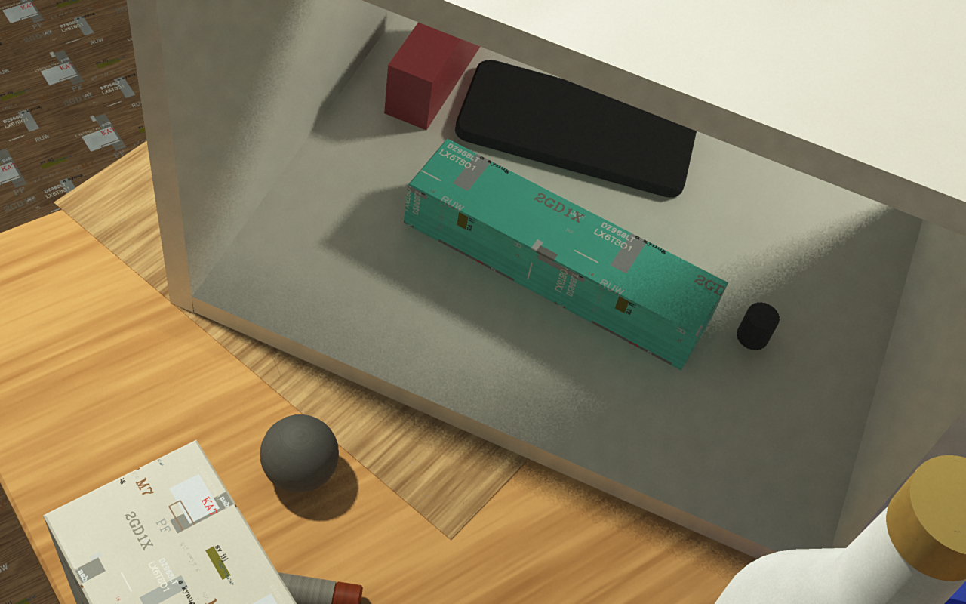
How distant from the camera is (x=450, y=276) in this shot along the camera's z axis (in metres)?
0.719

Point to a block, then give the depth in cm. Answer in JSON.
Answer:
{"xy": [425, 74], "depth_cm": 75.2}

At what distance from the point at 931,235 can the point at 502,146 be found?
0.856ft

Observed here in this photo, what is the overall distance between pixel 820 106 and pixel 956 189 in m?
0.055

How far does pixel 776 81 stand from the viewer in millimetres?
451

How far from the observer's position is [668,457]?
667 millimetres

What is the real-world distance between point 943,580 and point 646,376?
13.98 inches

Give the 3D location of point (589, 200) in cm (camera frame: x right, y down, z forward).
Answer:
(6.5, -6.2, 76.5)

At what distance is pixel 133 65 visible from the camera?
2.045 metres

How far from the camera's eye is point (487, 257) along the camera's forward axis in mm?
718

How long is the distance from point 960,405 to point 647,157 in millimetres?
312

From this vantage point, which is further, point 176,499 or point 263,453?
point 263,453

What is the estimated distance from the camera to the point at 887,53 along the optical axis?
46.7 cm

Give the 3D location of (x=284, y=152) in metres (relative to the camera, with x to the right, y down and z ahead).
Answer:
(-0.117, -0.088, 0.737)

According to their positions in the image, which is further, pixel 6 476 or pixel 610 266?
pixel 610 266

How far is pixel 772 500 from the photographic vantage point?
0.660 metres

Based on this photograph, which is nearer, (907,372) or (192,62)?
(192,62)

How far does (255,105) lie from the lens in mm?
666

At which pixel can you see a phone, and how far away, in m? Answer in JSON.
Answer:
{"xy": [573, 129], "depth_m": 0.786}
